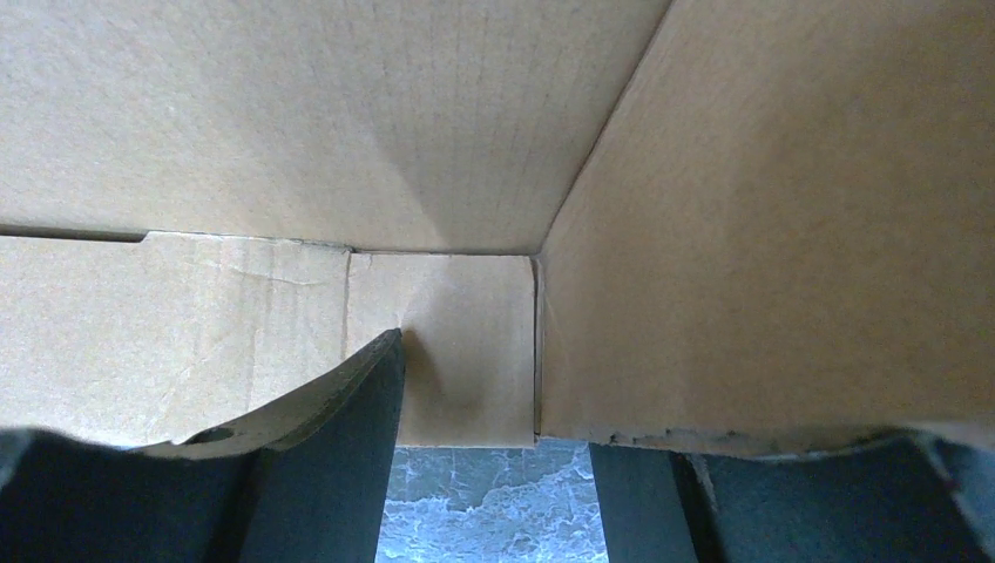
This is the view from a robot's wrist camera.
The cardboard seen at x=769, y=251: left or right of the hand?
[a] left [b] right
b
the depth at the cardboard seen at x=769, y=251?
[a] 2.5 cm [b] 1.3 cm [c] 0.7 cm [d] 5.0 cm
d
